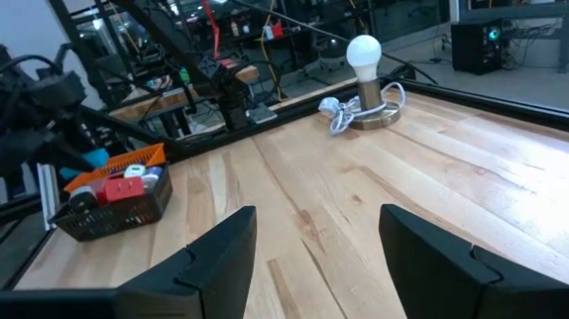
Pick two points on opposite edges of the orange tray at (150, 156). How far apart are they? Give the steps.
Physical size ≈ 16.6 cm
Opposite edges: (72, 180), (164, 151)
Size in the image = sqrt((164 - 72)^2 + (180 - 151)^2) = 96 px
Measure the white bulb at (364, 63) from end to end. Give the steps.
Physical size ≈ 8.2 cm
Opposite edges: (364, 35), (364, 81)
Size in the image = 81 - 35 = 46 px
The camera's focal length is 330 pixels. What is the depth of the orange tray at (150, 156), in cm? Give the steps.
Distance = focal length * physical size / size in the image = 330 * 16.6 / 96 = 57.1 cm
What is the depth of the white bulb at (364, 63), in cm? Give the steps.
Distance = focal length * physical size / size in the image = 330 * 8.2 / 46 = 58.8 cm
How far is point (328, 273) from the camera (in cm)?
29.9
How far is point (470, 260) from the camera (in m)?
0.067
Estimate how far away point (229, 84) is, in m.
0.659
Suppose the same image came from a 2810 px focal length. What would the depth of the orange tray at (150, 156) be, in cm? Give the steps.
Distance = focal length * physical size / size in the image = 2810 * 16.6 / 96 = 485.9 cm
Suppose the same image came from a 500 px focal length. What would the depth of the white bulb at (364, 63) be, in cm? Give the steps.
Distance = focal length * physical size / size in the image = 500 * 8.2 / 46 = 89.1 cm
